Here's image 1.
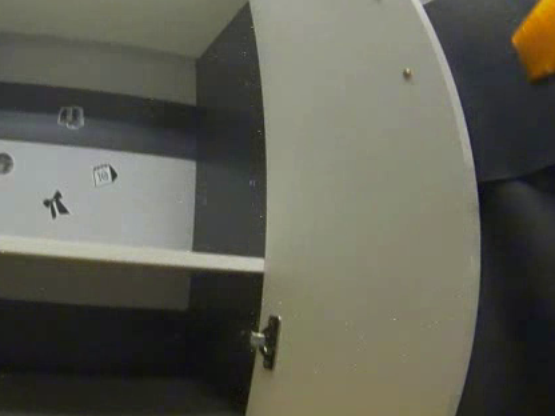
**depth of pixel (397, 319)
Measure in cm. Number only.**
31.4

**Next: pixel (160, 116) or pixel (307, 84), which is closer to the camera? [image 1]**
pixel (307, 84)

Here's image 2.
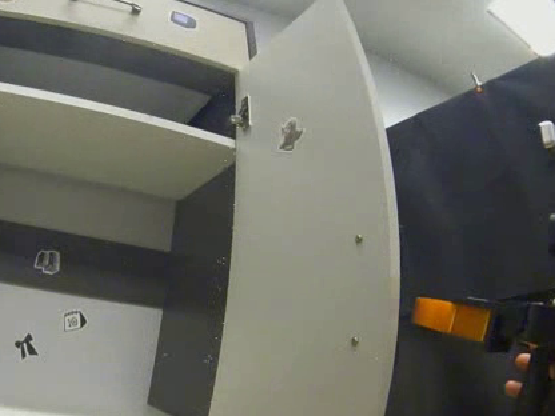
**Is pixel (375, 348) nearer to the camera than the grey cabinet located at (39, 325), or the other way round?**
pixel (375, 348)

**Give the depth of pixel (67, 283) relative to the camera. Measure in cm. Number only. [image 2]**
63.3

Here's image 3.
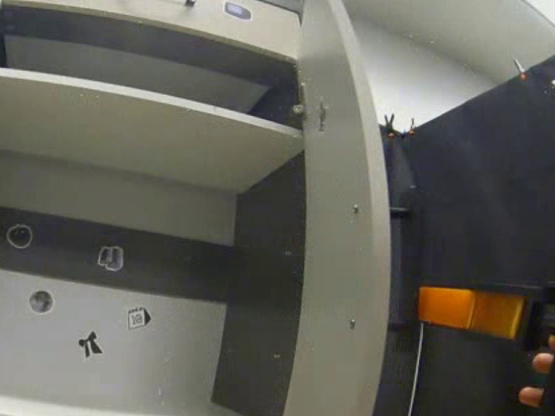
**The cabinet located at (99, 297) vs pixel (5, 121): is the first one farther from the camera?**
yes

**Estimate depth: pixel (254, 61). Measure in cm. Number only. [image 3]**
66.6

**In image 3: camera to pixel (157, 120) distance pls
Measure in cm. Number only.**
56.5

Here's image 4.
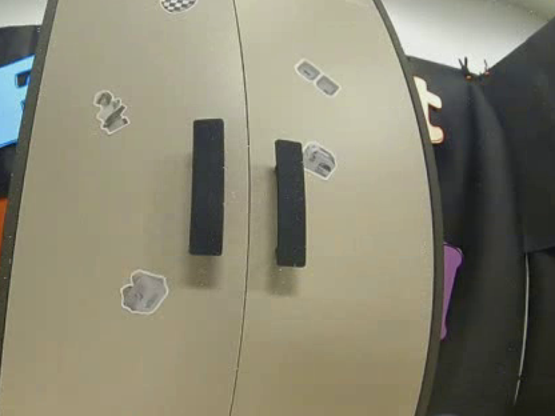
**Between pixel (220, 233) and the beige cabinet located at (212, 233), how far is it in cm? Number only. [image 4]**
0.8

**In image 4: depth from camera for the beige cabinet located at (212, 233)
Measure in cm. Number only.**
43.0

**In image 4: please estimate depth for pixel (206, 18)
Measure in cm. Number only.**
52.2

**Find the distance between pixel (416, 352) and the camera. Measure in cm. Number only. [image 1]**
28.9

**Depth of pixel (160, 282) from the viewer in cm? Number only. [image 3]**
69.6

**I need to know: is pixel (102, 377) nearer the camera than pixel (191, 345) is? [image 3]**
yes

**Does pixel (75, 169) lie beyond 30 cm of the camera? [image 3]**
yes

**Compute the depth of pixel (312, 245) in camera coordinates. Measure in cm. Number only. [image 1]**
42.0

